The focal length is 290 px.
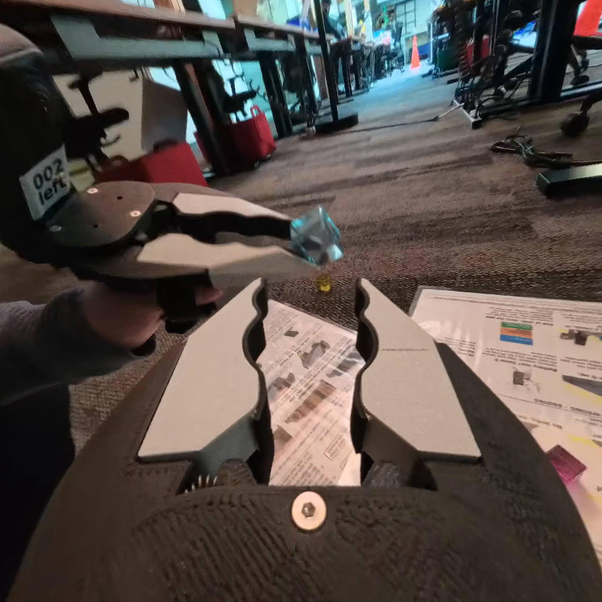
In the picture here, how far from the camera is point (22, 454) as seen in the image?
0.279m

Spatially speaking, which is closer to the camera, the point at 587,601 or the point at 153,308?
the point at 587,601

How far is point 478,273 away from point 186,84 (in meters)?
1.953

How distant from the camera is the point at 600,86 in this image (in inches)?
48.36

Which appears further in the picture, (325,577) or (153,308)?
(153,308)

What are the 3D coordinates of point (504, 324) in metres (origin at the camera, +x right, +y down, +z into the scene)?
(0.293, 0.035, 0.407)

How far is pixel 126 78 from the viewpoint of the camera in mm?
1882

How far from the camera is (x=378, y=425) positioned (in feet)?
0.221

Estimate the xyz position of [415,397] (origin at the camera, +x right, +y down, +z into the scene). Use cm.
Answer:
(3.0, 2.5, 7.3)

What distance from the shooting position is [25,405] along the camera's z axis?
295 millimetres

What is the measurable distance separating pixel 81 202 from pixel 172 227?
53 mm

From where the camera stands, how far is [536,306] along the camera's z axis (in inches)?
16.45

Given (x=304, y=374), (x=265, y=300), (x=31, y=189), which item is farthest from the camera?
(x=304, y=374)

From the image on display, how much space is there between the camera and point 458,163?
101.2 cm

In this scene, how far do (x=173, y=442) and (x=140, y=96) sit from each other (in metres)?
2.566

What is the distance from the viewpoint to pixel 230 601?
4.0 cm

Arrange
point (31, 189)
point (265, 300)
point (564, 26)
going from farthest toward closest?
point (564, 26), point (31, 189), point (265, 300)

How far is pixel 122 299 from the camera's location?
201 mm

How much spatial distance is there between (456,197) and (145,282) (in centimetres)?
86.2

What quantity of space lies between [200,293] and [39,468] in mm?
268

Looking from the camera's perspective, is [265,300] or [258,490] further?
[265,300]

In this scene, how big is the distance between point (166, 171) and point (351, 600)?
1.685 meters

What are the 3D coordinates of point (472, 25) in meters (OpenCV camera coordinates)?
(1.938, -3.090, 3.292)
